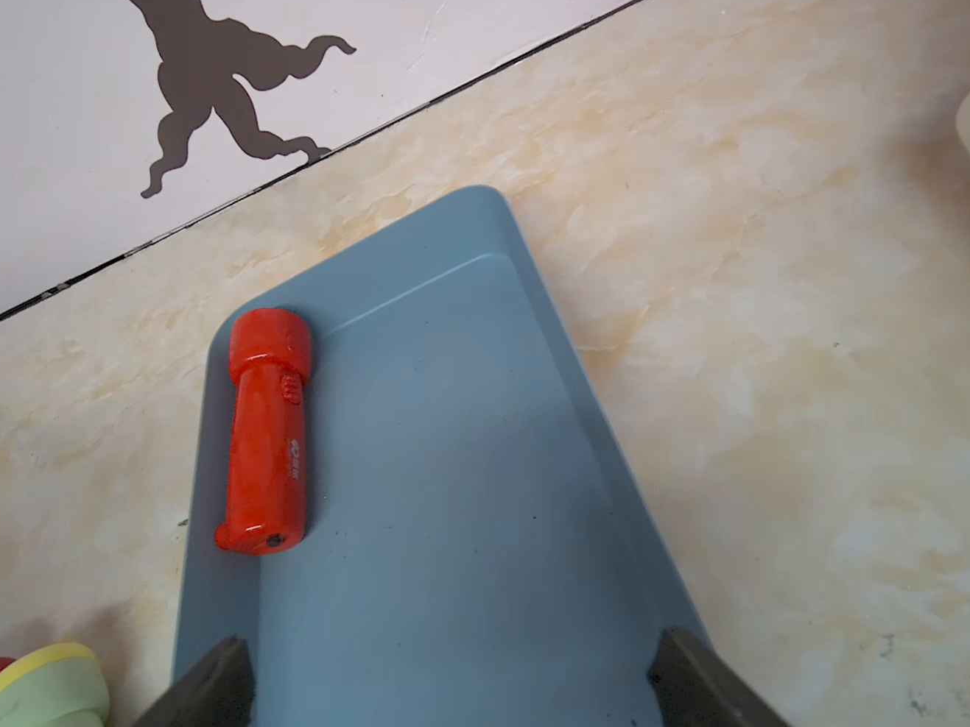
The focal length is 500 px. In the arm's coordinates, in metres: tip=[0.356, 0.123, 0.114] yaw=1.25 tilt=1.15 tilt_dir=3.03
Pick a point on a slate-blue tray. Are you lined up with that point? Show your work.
Slate-blue tray: pixel (468, 604)
Where the gripper would land if lowered straight down: (576, 717)
Error right in the image: about -0.038 m
Error up in the image: about 0.037 m
Image right, in the arm's axes = (cos(yaw), sin(yaw)) = (cos(1.25), sin(1.25)) = (0.315, 0.949)
Image up, in the arm's axes = (-sin(yaw), cos(yaw)) = (-0.949, 0.315)
Move = error right * image right + error up * image up = -0.038 * (0.315, 0.949) + 0.037 * (-0.949, 0.315) = (-0.047, -0.024) m
New position = tip + move = (0.356, 0.123) + (-0.047, -0.024) = (0.309, 0.099) m
Distance to move = sqrt((-0.047)^2 + (-0.024)^2) = 0.053 m
Lined up (within 0.02 m)? 0.053 >= 0.02, so no
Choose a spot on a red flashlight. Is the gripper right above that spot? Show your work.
Red flashlight: pixel (262, 527)
Where the gripper would land if lowered straight down: (576, 717)
Error right in the image: about -0.127 m
Error up in the image: about 0.069 m
Image right, in the arm's axes = (cos(yaw), sin(yaw)) = (cos(1.25), sin(1.25)) = (0.315, 0.949)
Image up, in the arm's axes = (-sin(yaw), cos(yaw)) = (-0.949, 0.315)
Move = error right * image right + error up * image up = -0.127 * (0.315, 0.949) + 0.069 * (-0.949, 0.315) = (-0.105, -0.099) m
New position = tip + move = (0.356, 0.123) + (-0.105, -0.099) = (0.251, 0.024) m
Distance to move = sqrt((-0.105)^2 + (-0.099)^2) = 0.144 m
Lined up (within 0.02 m)? 0.144 >= 0.02, so no
